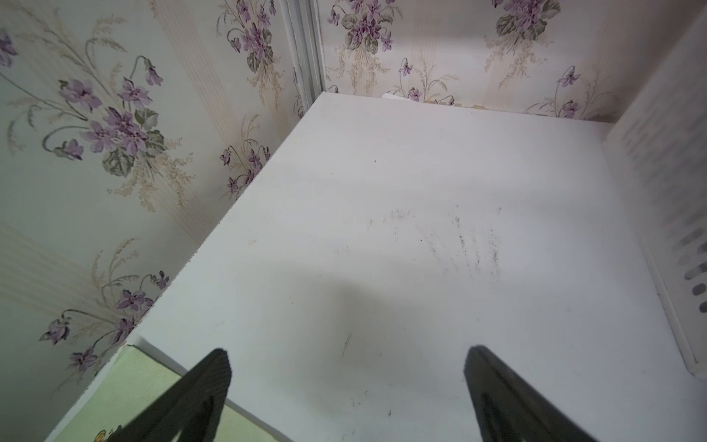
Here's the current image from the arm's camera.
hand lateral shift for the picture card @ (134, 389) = 16.6 cm to the left
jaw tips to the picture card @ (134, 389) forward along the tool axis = 5.3 cm
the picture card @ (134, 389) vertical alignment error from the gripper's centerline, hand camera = 10.9 cm down
